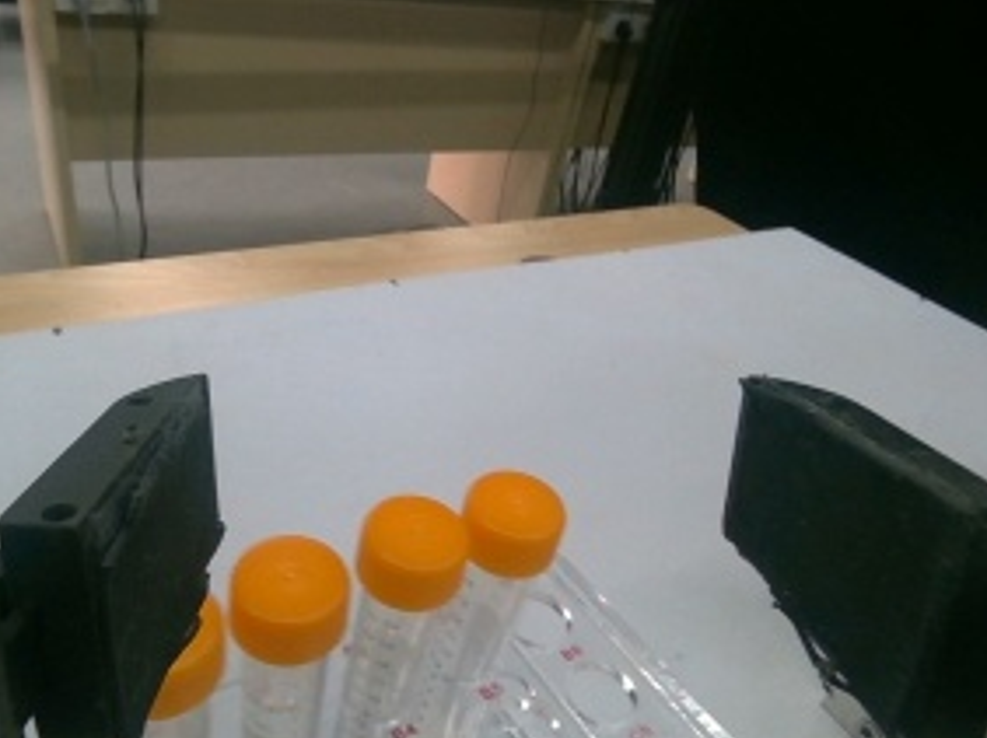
Width of the orange cap at pixel (x=288, y=578) please.
0.019 meters.
